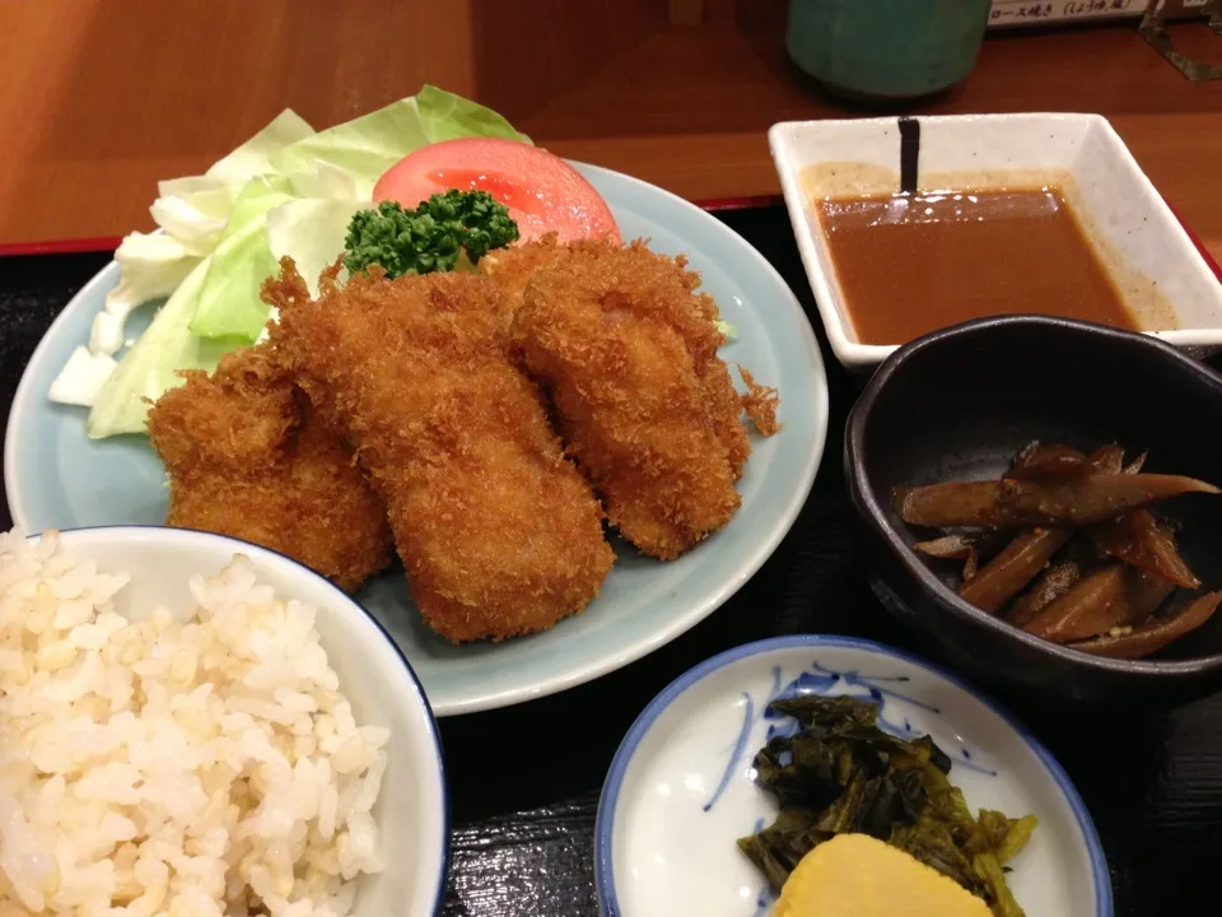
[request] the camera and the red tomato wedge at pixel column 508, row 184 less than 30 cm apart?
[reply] no
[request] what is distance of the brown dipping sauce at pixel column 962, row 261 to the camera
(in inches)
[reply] 14.1 in
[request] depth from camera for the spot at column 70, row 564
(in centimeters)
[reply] 24.1 cm
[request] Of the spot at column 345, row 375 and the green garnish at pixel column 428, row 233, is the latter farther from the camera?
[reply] yes
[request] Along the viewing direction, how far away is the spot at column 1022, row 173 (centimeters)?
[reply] 37.6 cm
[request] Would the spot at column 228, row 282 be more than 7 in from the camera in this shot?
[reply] yes
